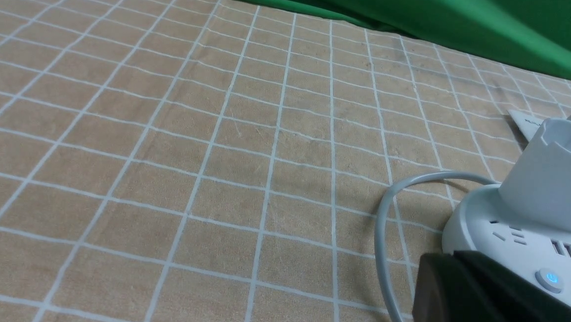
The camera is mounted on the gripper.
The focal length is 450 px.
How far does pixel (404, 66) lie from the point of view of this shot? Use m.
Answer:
Maybe 0.600 m.
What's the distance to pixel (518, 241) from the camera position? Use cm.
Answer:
Estimated at 29.5 cm.
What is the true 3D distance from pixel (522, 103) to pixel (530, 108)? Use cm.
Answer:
It comes to 1.3 cm.
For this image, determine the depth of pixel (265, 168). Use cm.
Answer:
Looks like 37.8 cm.
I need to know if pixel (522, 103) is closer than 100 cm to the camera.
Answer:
yes
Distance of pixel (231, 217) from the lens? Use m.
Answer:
Estimated at 0.326 m.
